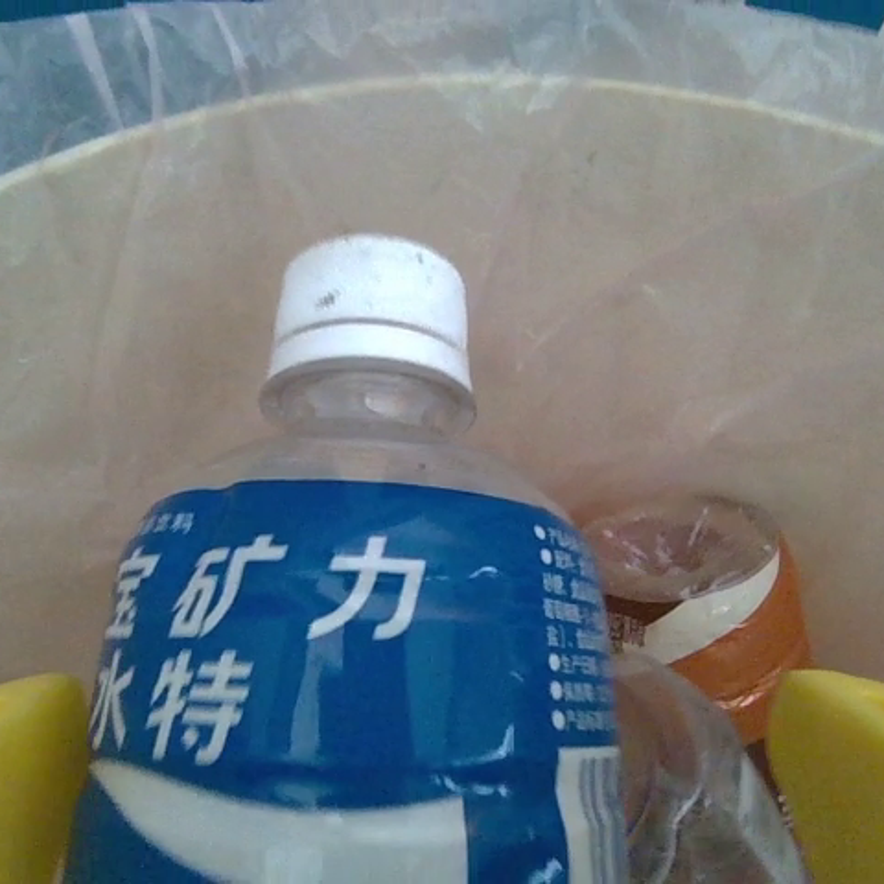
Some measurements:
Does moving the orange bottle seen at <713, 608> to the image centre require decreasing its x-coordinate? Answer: yes
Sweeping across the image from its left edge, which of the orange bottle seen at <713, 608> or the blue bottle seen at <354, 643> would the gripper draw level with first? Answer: the blue bottle
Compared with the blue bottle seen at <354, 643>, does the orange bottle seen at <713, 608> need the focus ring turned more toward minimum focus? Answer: no
